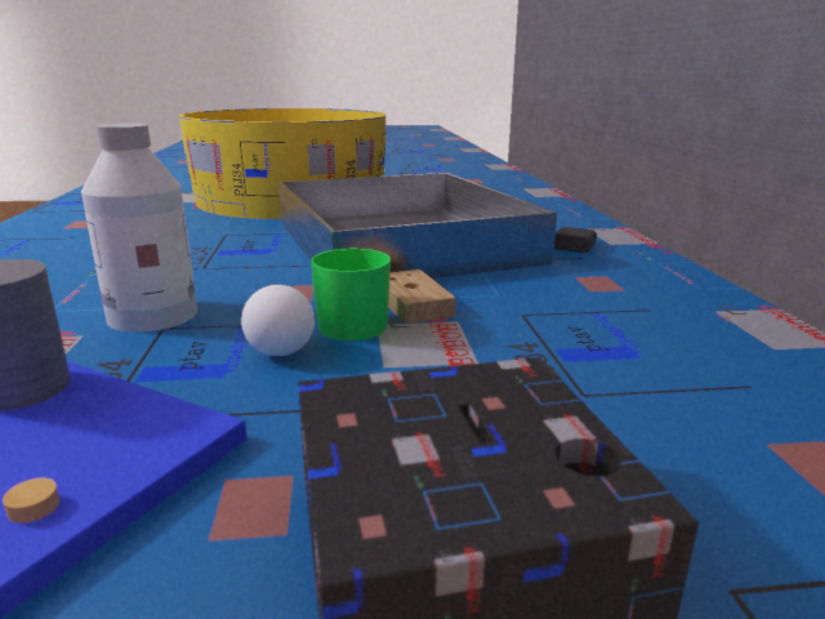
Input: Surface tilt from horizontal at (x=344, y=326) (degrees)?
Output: approximately 85 deg
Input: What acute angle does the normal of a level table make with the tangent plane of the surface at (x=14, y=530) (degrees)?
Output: approximately 90 deg
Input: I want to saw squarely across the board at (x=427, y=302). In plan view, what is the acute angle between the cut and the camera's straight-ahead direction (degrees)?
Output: approximately 69 deg
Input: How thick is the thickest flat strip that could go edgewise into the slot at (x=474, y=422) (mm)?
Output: approximately 5 mm
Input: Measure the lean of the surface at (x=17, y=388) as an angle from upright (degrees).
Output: approximately 0 deg
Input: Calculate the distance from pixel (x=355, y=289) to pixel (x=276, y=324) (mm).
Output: approximately 56 mm
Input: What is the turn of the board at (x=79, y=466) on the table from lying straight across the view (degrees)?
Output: approximately 28 deg
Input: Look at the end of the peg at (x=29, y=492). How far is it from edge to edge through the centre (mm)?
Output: approximately 17 mm
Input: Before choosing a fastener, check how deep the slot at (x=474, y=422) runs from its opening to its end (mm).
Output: approximately 4 mm
